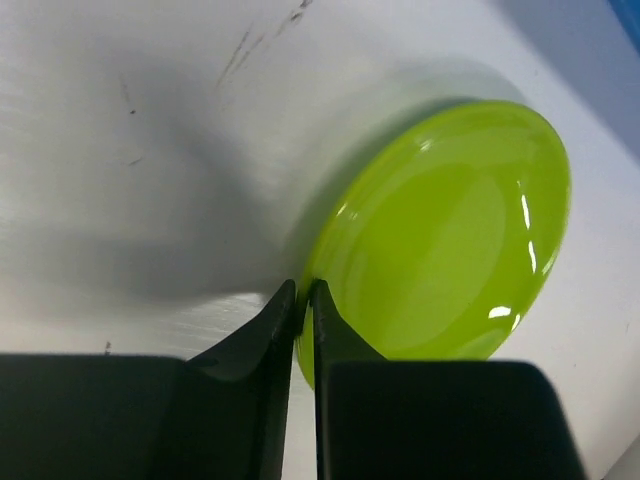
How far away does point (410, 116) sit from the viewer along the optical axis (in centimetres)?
14.6

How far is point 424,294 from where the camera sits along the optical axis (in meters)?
0.190

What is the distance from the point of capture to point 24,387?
0.106 feet

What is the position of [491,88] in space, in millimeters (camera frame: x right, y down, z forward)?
(70, -63, 159)

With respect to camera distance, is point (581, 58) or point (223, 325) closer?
point (223, 325)

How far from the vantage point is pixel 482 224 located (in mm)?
187

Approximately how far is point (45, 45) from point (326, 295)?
9.6 centimetres

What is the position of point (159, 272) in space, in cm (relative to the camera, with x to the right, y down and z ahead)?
(-5.2, 0.9, 12.7)

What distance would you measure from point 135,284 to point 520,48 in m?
0.170

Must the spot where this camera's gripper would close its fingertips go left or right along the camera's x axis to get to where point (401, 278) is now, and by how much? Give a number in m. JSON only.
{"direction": "right", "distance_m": 0.043}

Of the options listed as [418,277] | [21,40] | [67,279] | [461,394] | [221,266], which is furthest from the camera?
[418,277]

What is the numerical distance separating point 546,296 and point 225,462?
0.264m

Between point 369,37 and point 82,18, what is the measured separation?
80mm

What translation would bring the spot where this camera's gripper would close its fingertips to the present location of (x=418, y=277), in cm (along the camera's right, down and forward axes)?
(5.2, -0.1, 3.3)

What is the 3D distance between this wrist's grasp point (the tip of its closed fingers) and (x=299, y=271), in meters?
0.007

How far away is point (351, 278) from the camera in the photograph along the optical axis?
0.164 metres

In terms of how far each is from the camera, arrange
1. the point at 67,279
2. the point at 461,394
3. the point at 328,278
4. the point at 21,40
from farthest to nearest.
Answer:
the point at 328,278 > the point at 67,279 > the point at 21,40 > the point at 461,394

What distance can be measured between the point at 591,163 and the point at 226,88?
0.207 m

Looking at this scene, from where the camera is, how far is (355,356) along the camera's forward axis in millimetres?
79

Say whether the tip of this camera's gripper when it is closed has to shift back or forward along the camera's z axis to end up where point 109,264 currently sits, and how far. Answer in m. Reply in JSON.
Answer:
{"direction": "back", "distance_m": 0.031}

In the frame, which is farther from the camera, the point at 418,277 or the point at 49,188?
the point at 418,277

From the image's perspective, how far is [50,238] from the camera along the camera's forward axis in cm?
10.6

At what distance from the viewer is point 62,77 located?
0.091 meters

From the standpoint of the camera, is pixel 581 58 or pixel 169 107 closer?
pixel 169 107

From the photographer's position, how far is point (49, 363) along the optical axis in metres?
0.034

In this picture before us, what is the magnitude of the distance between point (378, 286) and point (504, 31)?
0.113 metres

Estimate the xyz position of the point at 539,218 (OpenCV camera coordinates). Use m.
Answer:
(0.114, -0.013, 0.202)
